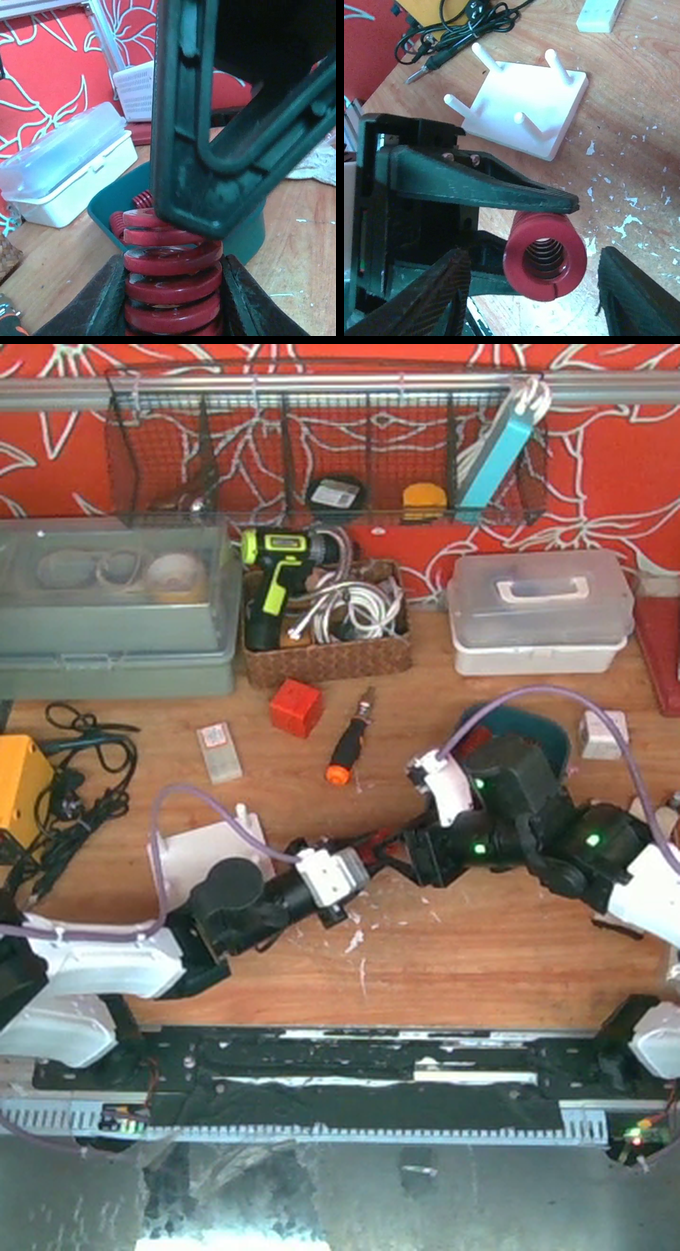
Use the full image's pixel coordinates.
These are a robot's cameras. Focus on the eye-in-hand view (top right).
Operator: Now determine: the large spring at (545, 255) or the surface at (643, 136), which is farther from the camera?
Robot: the surface at (643, 136)
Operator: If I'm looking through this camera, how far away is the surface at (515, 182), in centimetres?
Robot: roughly 14.3 centimetres
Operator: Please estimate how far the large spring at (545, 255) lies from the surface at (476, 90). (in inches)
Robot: roughly 15.2 inches
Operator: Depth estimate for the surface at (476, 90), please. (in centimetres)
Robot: roughly 44.9 centimetres
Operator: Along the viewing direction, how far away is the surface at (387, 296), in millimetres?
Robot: roughly 126 millimetres
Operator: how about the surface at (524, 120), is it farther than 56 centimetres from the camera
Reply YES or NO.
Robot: NO
